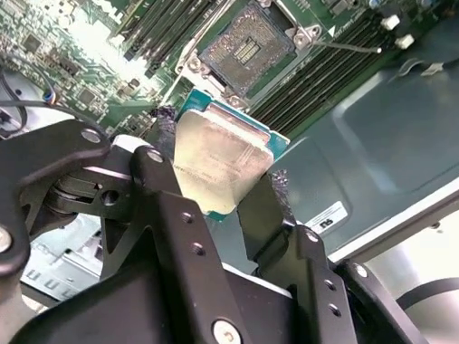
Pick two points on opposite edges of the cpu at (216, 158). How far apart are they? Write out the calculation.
Physical size ≈ 4.0 cm
Edge pixels: (175, 134), (256, 182)
Apparent size = sqrt((256 - 175)^2 + (182 - 134)^2) = 94 px
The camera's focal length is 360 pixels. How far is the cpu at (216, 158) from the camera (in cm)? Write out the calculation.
Depth = focal length * physical size / apparent size = 360 * 4.0 / 94 = 15.3 cm
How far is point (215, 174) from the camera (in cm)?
14.8
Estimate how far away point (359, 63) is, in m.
0.29
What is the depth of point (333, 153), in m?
0.28
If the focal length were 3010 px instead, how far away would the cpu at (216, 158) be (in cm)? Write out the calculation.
Depth = focal length * physical size / apparent size = 3010 * 4.0 / 94 = 128.1 cm
